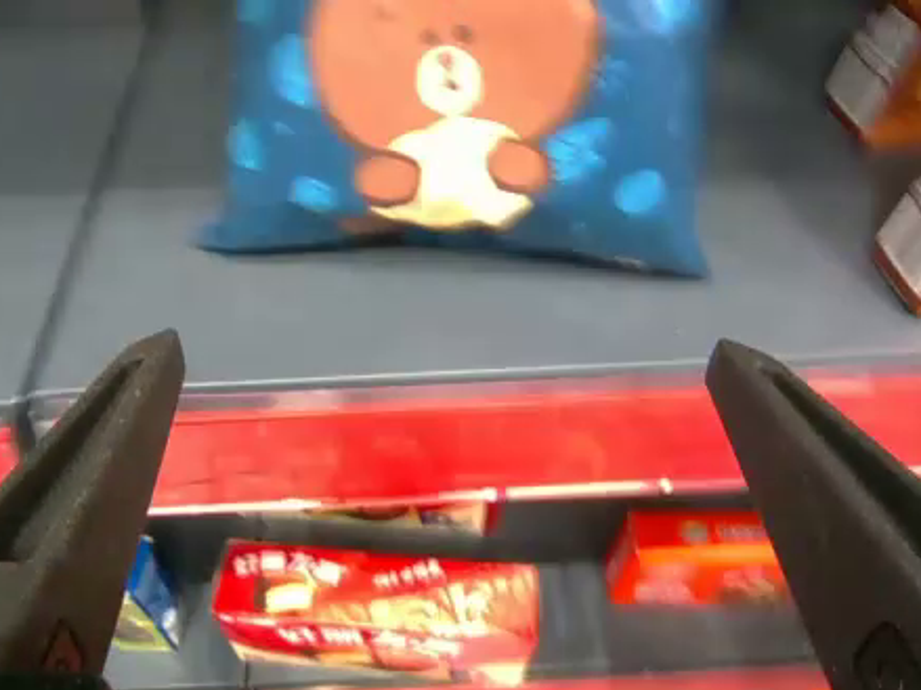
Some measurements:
Between the blue bear chip bag at 454,122 and the red box at 393,615, which is further from where the shot was taken?
red box
Can you estimate how long the red box at 393,615 is in m? Leave out the unit.
0.251
